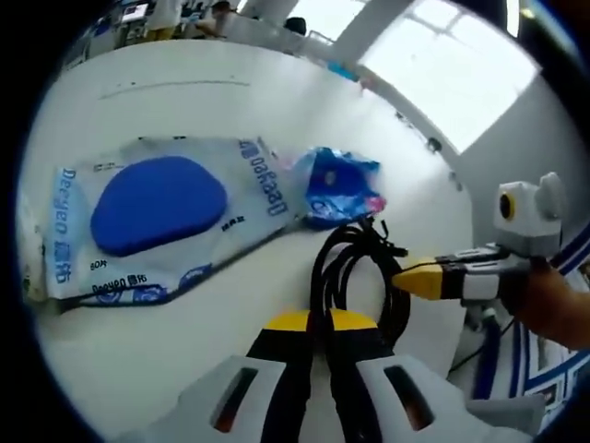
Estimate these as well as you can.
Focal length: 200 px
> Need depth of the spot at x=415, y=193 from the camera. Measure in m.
Depth: 0.376 metres.
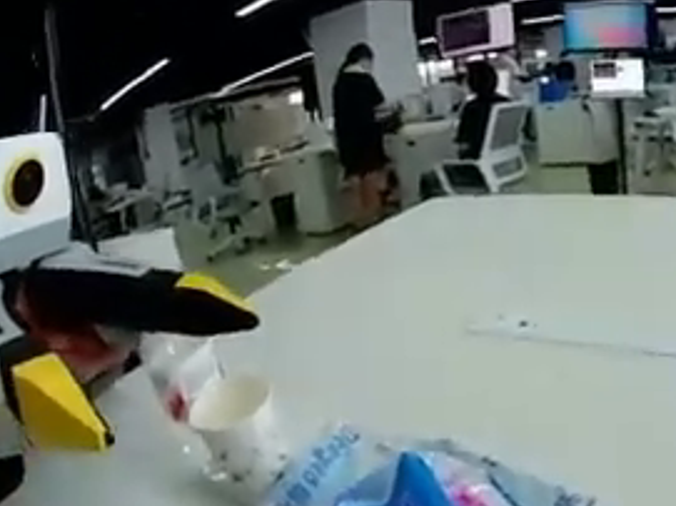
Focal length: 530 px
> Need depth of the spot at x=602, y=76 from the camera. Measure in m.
Depth: 2.995 metres.
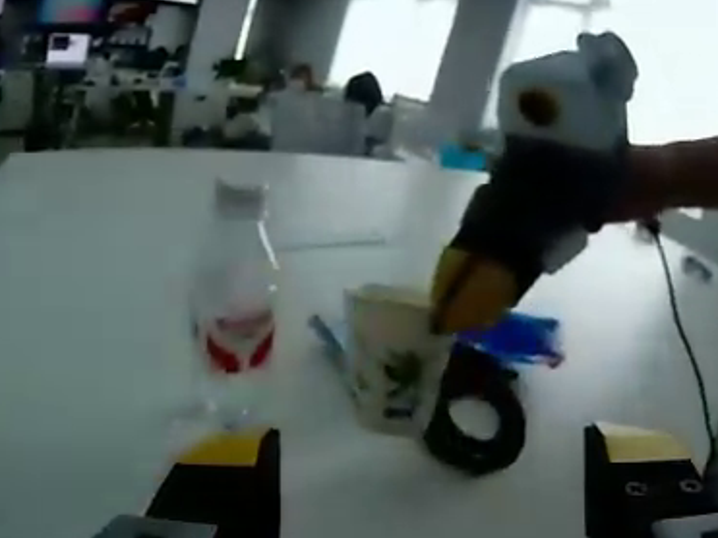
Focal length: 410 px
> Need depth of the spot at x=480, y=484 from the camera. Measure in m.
Depth: 0.268 metres.
